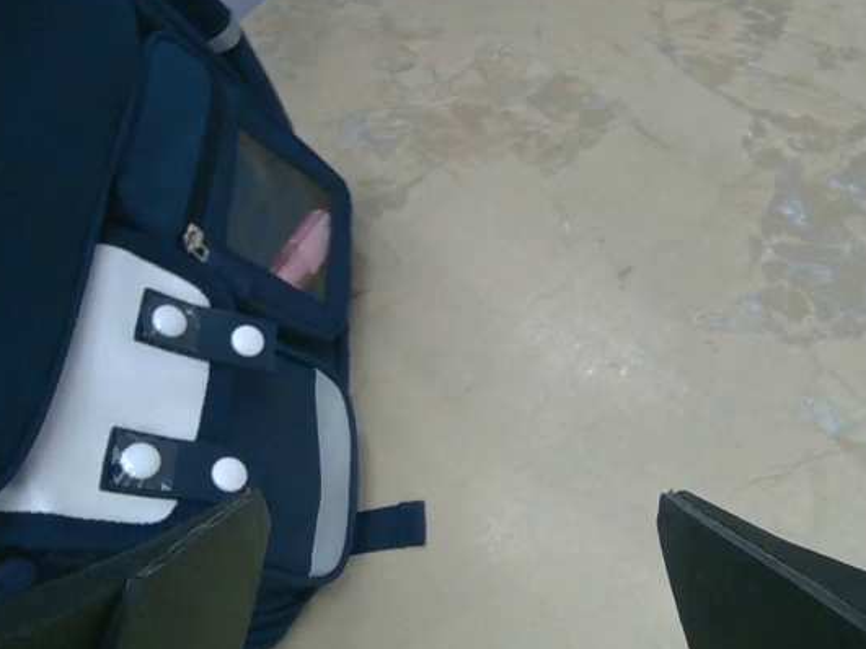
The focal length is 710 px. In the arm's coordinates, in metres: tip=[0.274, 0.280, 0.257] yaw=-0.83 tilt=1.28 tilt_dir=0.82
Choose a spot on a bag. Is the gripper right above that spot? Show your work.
Bag: pixel (61, 211)
Going straight down, the gripper lands at: (594, 644)
Error right in the image: about -0.166 m
Error up in the image: about 0.134 m
Image right, in the arm's axes = (cos(yaw), sin(yaw)) = (cos(-0.83), sin(-0.83)) = (0.675, -0.738)
Image up, in the arm's axes = (-sin(yaw), cos(yaw)) = (0.738, 0.675)
Move = error right * image right + error up * image up = -0.166 * (0.675, -0.738) + 0.134 * (0.738, 0.675) = (-0.013, 0.213) m
New position = tip + move = (0.274, 0.280) + (-0.013, 0.213) = (0.261, 0.493) m
Distance to move = sqrt((-0.013)^2 + 0.213^2) = 0.213 m
Lined up (within 0.02 m)? 0.213 >= 0.02, so no
